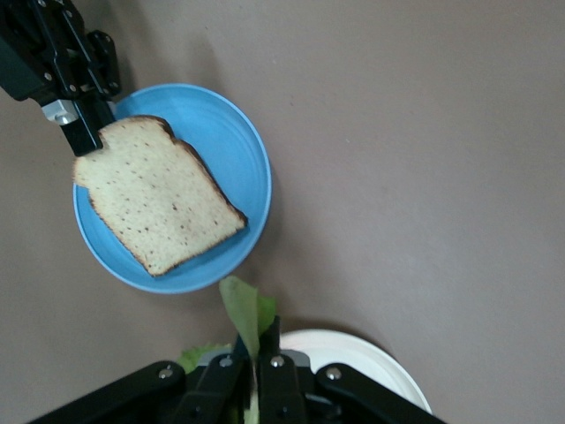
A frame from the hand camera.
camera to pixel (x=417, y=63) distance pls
32.3 cm
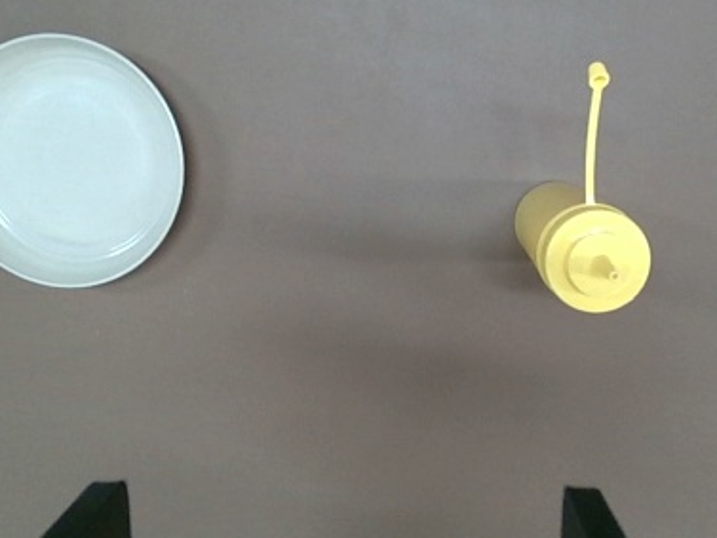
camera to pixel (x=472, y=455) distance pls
62.6 cm
